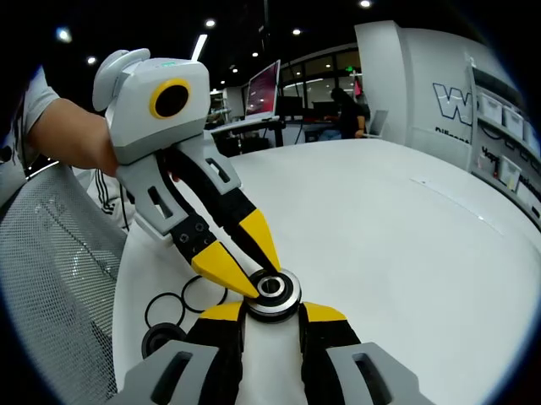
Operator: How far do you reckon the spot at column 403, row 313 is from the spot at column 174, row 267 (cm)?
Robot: 22.2 cm.
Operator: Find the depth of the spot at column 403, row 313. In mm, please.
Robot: 100 mm.
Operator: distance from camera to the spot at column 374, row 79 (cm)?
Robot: 134.7 cm.
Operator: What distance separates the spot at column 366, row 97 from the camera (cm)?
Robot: 154.8 cm.
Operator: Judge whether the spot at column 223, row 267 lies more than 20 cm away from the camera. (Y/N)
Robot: N.
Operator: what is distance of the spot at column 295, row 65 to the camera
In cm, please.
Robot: 272.5 cm.
